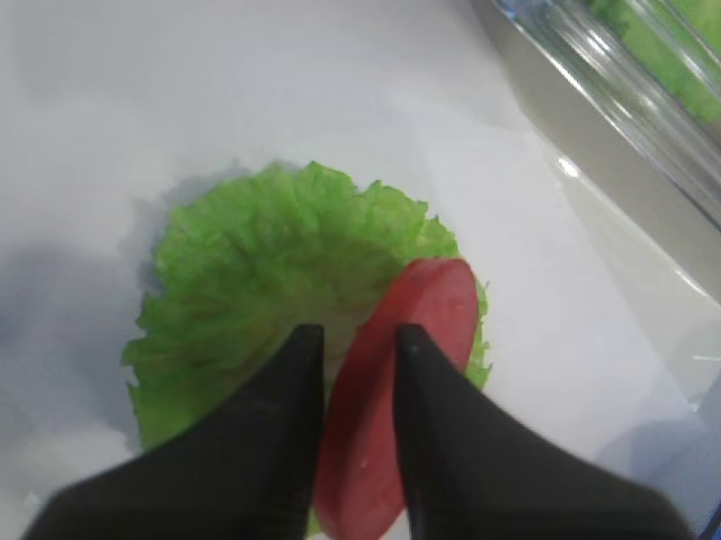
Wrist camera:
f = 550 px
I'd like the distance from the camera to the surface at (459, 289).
0.146m.
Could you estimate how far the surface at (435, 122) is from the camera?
0.202m.
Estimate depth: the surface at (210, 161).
0.181m.
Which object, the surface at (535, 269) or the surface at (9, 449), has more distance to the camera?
The surface at (535, 269).
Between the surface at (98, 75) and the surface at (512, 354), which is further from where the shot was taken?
The surface at (512, 354).
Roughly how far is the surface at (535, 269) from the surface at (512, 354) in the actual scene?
0.035m.
